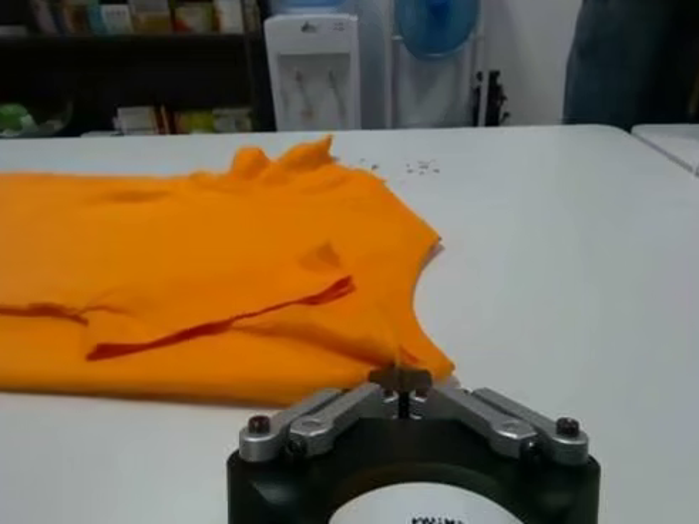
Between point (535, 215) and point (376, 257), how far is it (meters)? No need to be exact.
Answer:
0.16 meters
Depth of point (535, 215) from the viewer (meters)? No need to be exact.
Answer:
0.40 meters
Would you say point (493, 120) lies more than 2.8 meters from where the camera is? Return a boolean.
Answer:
false
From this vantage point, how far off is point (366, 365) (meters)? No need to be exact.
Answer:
0.25 meters
